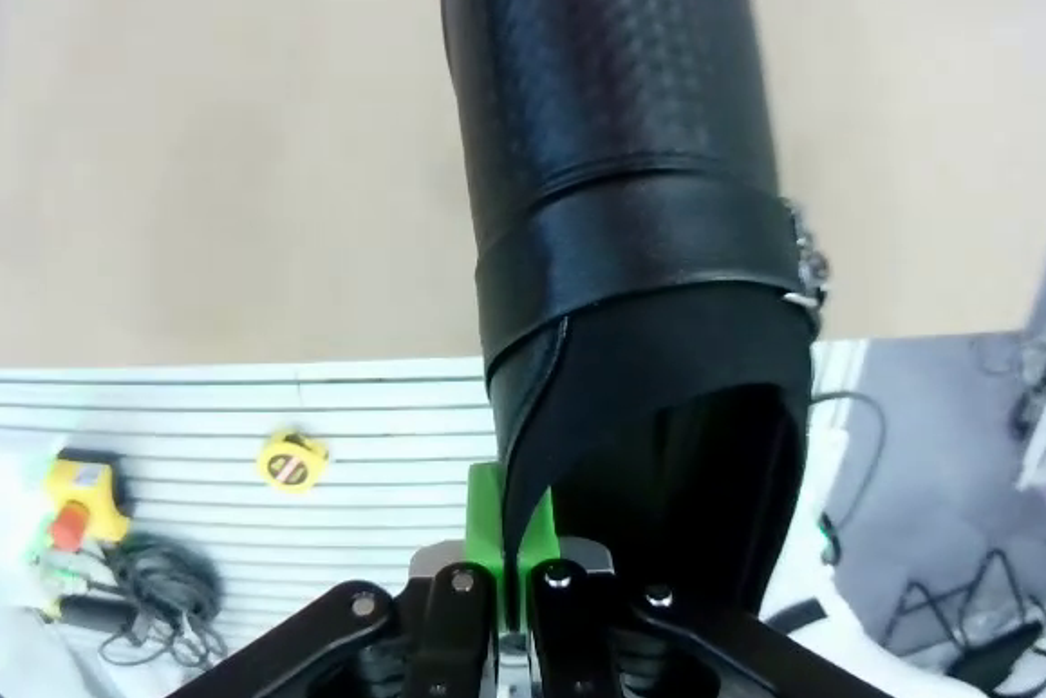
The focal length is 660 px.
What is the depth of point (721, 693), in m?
0.088
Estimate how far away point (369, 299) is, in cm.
37.1
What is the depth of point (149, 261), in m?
0.350
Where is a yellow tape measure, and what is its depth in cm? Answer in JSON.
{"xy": [291, 463], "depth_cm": 57.5}
